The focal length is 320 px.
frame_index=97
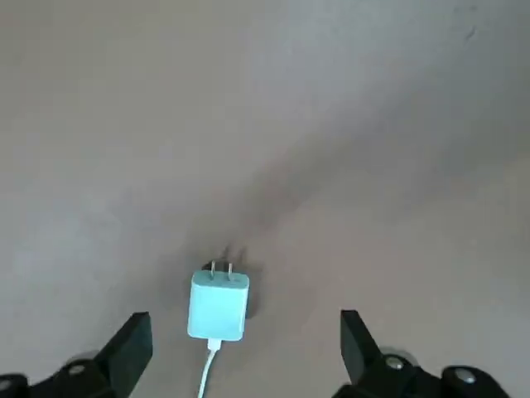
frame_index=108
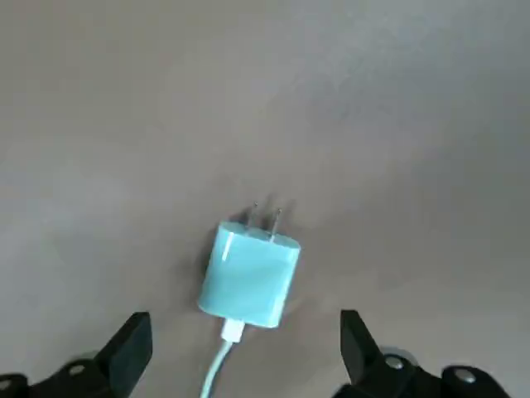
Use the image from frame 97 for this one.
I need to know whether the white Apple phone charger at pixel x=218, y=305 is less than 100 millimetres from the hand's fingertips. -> yes
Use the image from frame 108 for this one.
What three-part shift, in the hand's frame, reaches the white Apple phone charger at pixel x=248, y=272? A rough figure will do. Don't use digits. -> zero millimetres to the right, nineteen millimetres up, three millimetres forward
